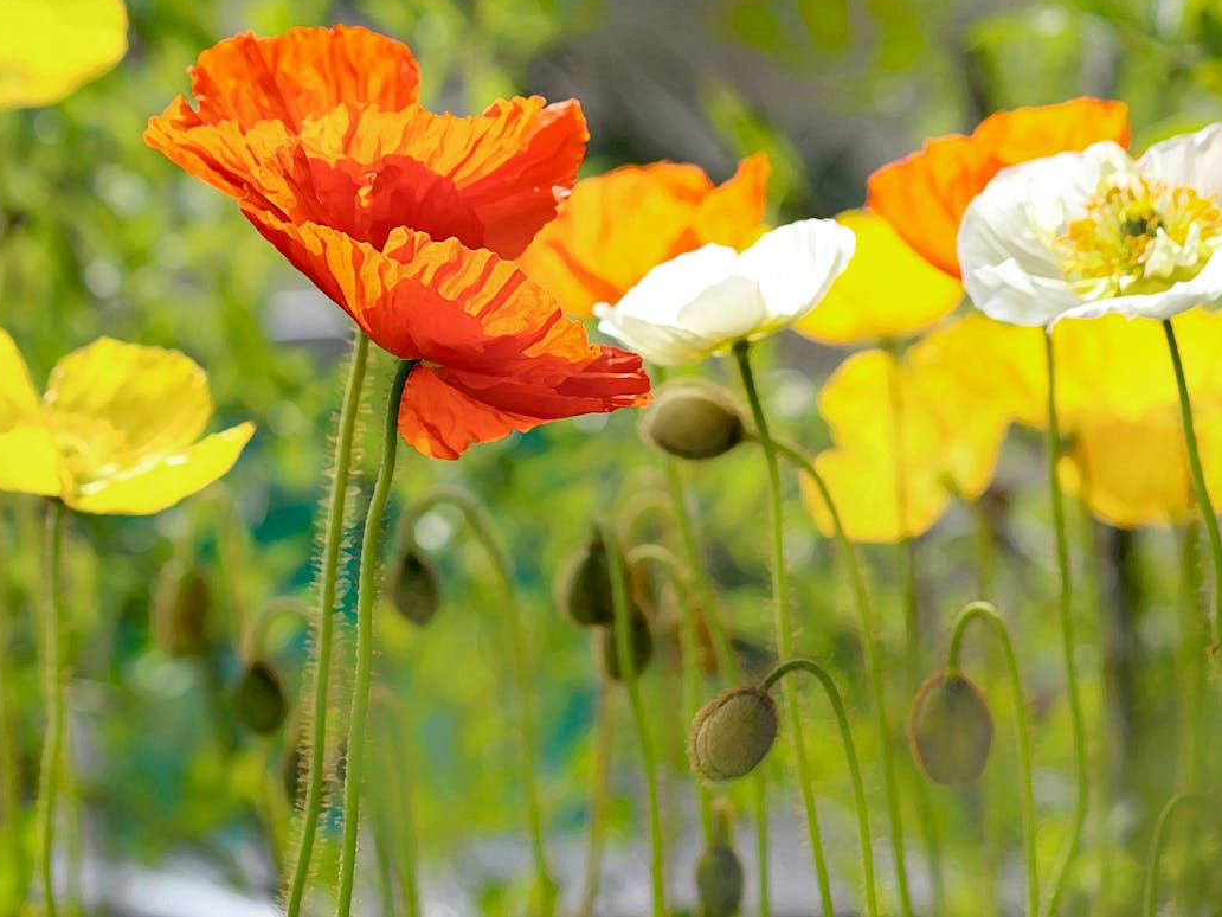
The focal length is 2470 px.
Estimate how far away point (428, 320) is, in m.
0.409
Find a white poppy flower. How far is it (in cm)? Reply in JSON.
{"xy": [1129, 229], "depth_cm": 46.3}
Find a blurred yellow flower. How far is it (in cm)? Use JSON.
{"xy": [66, 429], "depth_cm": 51.2}
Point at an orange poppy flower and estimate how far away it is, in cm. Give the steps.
Location: (367, 140)
Edges: (172, 102), (572, 183)
Span in pixels = √((572 - 172)² + (183 - 102)²) = 408 px
Real span ≈ 7.2 cm
Distance from the camera = focal length × real span / span in pixels = 2470 × 7.2 / 408 = 43.6 cm
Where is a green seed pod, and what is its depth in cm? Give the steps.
Location: (950, 730)
Edges: (943, 675), (957, 783)
Span in pixels = √((957 - 943)² + (783 - 675)²) = 109 px
Real span ≈ 2.2 cm
Distance from the camera = focal length × real span / span in pixels = 2470 × 2.2 / 109 = 49.9 cm
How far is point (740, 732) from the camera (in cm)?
45.0
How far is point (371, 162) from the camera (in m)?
0.428
